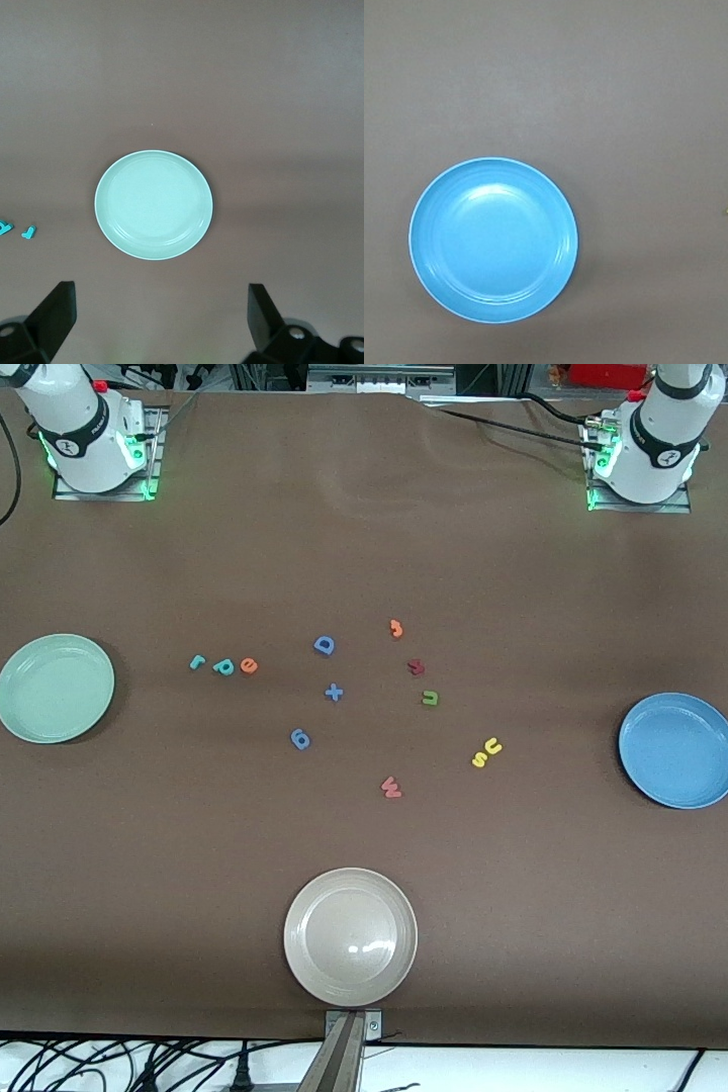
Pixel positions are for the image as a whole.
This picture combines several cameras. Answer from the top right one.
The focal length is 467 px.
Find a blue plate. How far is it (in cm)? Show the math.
Pixel: (494, 242)
Edge pixels: (409, 240), (578, 240)
Size in the image = 578 − 409 = 169 px
Actual size ≈ 19.9 cm
Distance = focal length × actual size / size in the image = 467 × 19.9 / 169 = 55.0 cm
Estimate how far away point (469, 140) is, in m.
0.55
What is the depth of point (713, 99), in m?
0.55
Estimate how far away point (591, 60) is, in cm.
54.2
